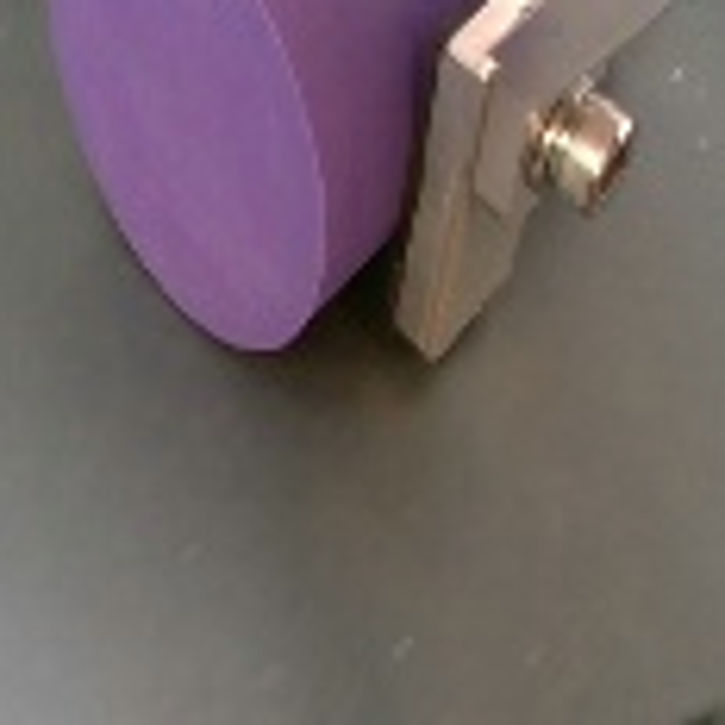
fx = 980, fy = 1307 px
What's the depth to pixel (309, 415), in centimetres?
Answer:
13.5 centimetres
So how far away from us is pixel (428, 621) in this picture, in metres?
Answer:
0.124 metres
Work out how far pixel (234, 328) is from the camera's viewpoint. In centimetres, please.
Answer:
13.2 centimetres
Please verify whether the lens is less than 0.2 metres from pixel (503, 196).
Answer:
yep
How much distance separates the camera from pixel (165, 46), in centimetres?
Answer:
12.0 centimetres
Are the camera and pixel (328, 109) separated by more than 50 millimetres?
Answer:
yep
